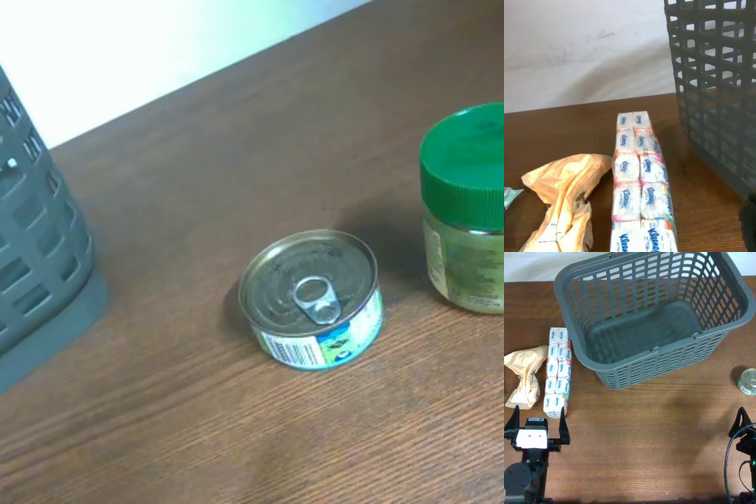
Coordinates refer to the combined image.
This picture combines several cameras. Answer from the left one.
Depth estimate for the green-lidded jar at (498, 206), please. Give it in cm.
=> Roughly 21.3cm.
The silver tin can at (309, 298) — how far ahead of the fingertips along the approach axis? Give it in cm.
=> The silver tin can at (309, 298): 16.1cm.
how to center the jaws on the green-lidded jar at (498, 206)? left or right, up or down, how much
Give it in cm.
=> 10.4cm to the right and 0.9cm up should do it.
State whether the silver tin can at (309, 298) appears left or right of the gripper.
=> Should be right.
